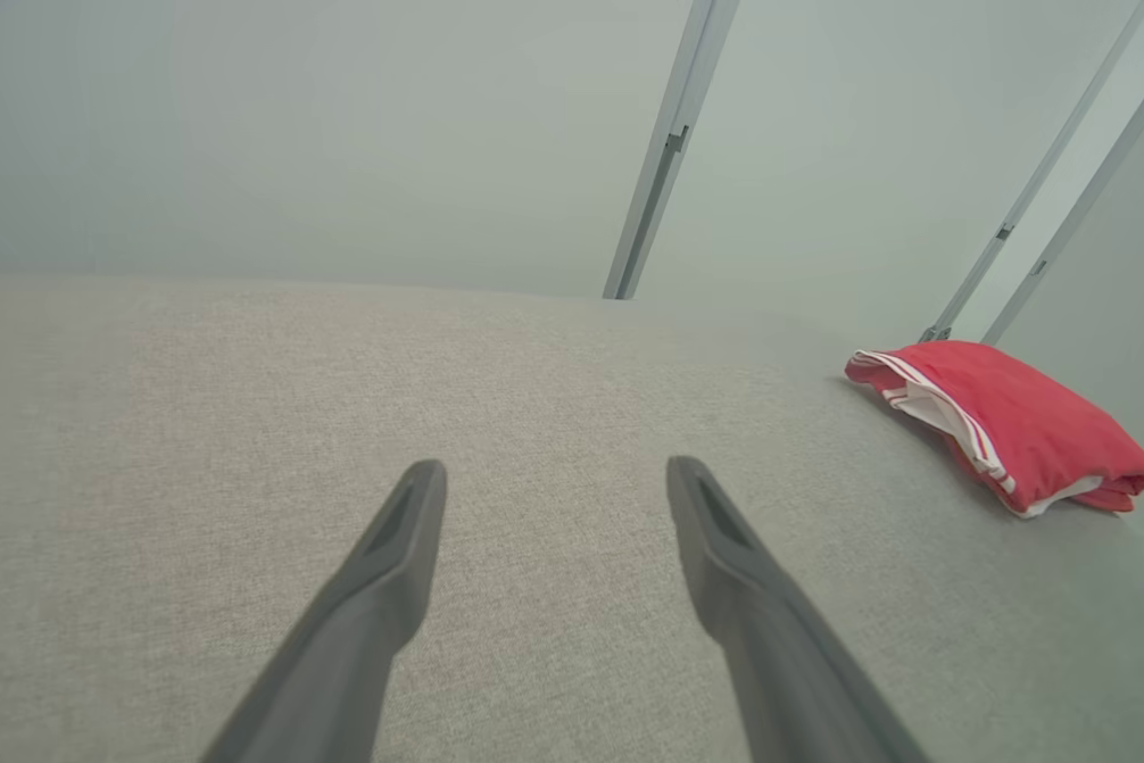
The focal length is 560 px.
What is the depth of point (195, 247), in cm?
58.1
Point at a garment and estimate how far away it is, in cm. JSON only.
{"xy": [1010, 426], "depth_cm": 39.5}
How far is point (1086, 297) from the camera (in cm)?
109.8
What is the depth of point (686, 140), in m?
0.78
